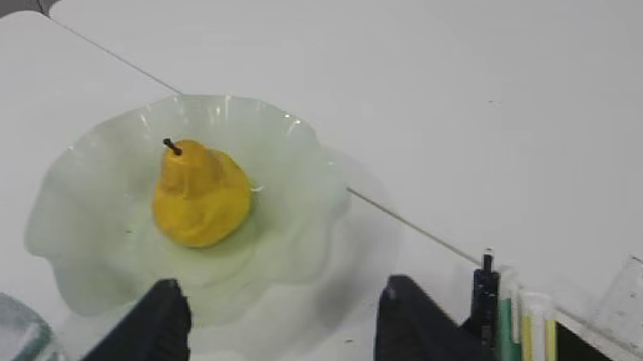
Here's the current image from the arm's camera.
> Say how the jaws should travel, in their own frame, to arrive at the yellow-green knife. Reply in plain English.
About 4.8 inches to the right, 4.7 inches down and 4.8 inches forward.
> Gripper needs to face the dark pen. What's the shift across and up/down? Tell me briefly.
Roughly 3.8 inches to the right and 3.8 inches down.
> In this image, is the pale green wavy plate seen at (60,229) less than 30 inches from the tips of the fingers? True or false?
true
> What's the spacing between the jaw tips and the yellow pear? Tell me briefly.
About 12.1 inches from the yellow pear.
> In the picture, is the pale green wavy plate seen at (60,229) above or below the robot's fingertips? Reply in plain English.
In the picture, the pale green wavy plate seen at (60,229) is above the robot's fingertips.
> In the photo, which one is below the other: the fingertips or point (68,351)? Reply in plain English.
Point (68,351) appears below the fingertips in the photo.
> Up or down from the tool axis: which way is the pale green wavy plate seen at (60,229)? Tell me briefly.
Go down.
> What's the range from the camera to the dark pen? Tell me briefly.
It's roughly 11.0 inches from the lens.
